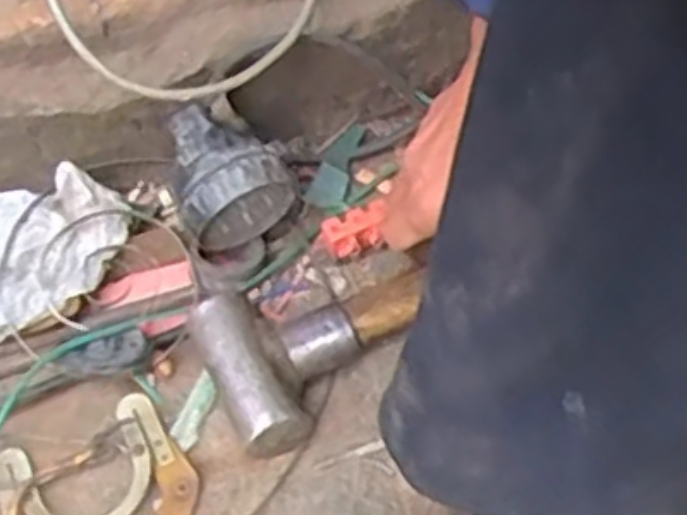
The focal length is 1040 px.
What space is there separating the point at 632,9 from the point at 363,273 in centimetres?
44.0

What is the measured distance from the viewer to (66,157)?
2.109ft

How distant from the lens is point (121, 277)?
0.644 metres

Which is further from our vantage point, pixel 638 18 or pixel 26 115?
pixel 26 115

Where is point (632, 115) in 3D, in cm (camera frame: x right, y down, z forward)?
(6.4, -3.2, 23.6)

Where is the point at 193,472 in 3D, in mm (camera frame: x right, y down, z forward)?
(-82, 117, 572)

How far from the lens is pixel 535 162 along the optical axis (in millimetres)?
238

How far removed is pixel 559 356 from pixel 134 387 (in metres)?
0.382

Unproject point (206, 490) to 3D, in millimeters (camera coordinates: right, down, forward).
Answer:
(-75, 127, 572)

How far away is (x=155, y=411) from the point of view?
0.597 metres

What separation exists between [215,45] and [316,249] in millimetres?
142

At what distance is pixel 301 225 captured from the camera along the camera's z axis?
674 mm

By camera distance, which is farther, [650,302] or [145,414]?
[145,414]

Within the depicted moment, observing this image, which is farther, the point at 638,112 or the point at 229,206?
the point at 229,206

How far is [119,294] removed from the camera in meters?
0.632

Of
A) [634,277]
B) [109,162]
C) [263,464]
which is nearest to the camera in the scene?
[634,277]

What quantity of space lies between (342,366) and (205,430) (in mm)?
86

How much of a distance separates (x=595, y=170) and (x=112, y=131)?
17.89 inches

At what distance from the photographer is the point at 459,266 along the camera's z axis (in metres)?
0.261

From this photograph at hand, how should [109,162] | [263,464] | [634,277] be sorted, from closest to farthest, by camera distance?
[634,277] < [263,464] < [109,162]

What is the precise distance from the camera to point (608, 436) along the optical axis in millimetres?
300

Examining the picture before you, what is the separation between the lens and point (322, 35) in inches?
24.78

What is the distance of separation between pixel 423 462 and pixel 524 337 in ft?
0.157
